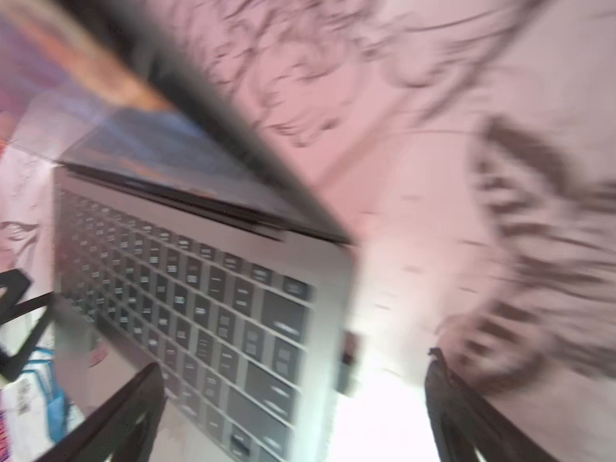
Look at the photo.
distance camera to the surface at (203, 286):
15 centimeters
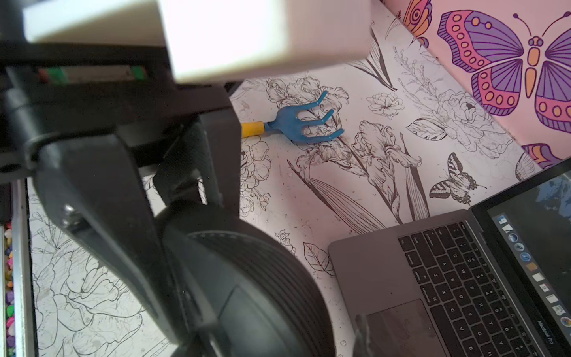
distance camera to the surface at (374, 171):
40 centimeters
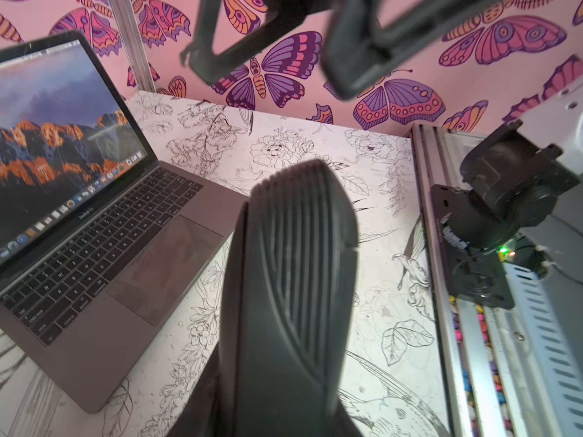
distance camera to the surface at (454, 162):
51 centimeters
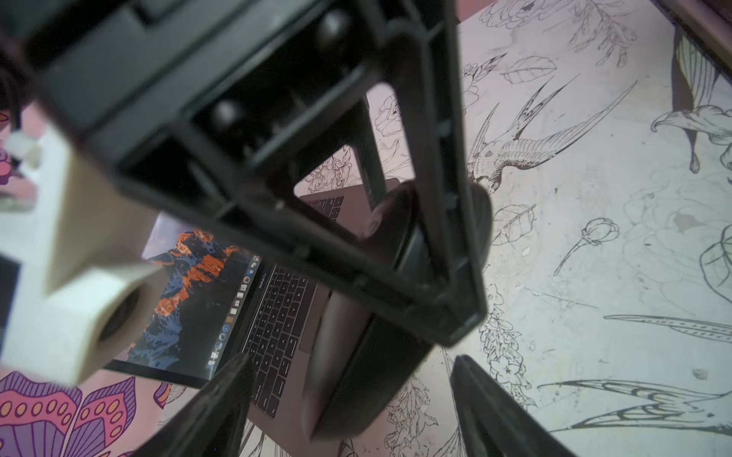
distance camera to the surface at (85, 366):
8 centimeters
